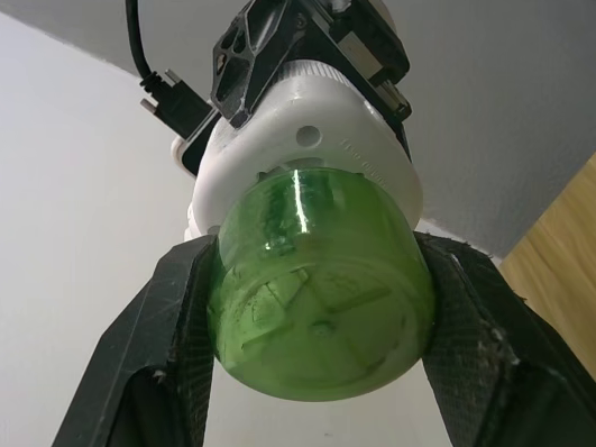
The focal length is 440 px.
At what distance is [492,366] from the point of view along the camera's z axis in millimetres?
65

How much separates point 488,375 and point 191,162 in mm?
139

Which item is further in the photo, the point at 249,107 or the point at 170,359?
the point at 249,107

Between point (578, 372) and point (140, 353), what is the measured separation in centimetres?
6.1

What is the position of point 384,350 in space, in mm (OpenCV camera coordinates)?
(15, 23, 81)

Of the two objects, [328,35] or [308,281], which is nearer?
[308,281]

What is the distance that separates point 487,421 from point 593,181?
498mm

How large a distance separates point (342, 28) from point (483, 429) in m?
0.12

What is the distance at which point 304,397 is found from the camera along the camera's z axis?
8.4cm

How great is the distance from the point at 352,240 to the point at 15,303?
33.8 centimetres

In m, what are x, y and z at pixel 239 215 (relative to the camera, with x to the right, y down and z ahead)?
(-0.012, -0.002, 0.087)

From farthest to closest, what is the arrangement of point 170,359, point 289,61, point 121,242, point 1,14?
point 1,14 → point 121,242 → point 289,61 → point 170,359

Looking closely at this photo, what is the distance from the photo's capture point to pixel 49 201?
1.368ft

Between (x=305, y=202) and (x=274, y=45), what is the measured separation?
0.06 meters

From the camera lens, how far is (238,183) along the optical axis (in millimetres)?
108

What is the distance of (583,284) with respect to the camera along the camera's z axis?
418mm

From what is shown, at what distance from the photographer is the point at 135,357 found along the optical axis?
0.201 ft

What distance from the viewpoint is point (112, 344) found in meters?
0.06

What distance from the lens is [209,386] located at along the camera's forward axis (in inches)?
3.07

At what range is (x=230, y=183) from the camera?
0.11m

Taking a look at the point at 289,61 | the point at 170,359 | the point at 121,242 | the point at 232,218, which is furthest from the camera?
the point at 121,242

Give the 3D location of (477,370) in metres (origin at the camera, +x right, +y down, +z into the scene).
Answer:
(0.027, 0.022, 0.068)

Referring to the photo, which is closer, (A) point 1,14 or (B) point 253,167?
(B) point 253,167
